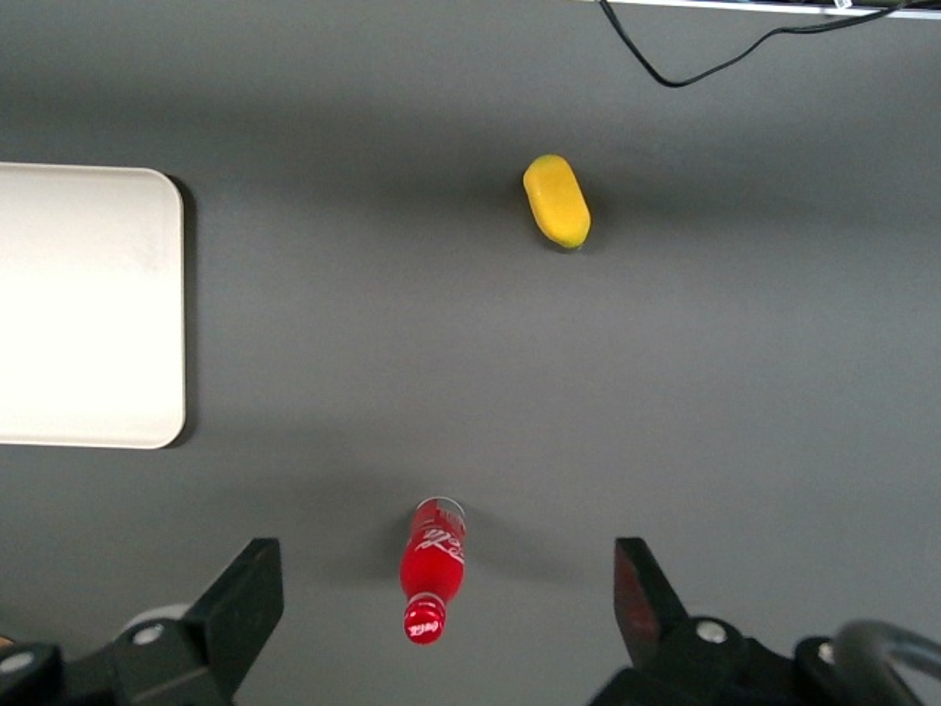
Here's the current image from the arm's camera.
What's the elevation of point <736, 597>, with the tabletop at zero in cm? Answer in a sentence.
Measured up from the tabletop, point <736, 597> is at 0.0 centimetres.
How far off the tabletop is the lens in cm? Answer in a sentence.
The camera is 55.4 centimetres above the tabletop.
